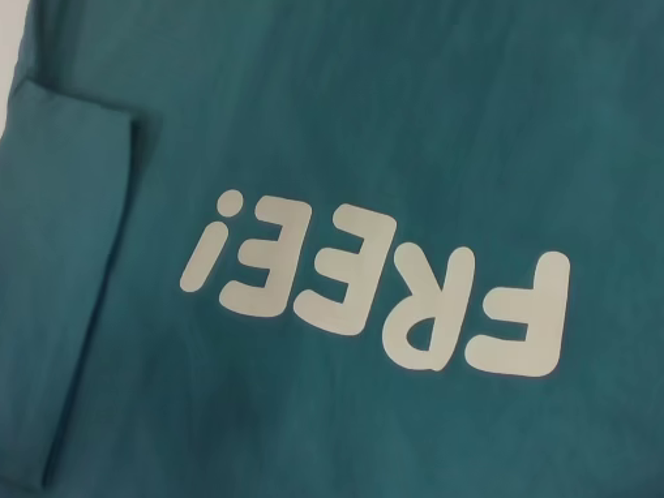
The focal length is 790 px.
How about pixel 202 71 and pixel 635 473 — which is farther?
pixel 202 71

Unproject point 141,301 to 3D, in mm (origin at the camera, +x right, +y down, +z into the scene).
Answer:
(-89, 25, 375)

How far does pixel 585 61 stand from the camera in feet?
1.013

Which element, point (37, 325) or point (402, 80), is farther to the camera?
point (37, 325)

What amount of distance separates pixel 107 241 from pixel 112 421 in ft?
0.293

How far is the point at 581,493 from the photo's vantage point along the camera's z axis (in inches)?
10.32

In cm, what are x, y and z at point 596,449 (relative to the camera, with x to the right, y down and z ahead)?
(8.9, 6.7, 26.4)

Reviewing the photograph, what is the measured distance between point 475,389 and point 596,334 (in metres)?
0.048

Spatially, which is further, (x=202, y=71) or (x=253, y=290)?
(x=202, y=71)

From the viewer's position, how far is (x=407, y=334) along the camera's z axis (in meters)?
0.308

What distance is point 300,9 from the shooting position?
38.4cm

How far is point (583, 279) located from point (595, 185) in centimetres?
3.6

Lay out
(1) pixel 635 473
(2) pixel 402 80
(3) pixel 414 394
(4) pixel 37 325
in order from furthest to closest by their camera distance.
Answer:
(4) pixel 37 325
(2) pixel 402 80
(3) pixel 414 394
(1) pixel 635 473

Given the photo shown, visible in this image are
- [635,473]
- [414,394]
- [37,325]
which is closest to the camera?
[635,473]

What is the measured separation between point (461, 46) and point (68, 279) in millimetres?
221

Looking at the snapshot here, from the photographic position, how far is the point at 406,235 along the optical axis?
0.322 m

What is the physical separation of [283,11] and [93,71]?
12.0cm

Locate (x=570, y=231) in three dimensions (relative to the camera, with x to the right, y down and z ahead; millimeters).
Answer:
(88, -7, 291)

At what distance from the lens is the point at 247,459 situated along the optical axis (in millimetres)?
324

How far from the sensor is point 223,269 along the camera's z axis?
0.359 metres

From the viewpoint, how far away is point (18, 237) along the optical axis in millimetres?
424

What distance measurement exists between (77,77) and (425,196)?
0.745ft

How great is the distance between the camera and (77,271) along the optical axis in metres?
0.398
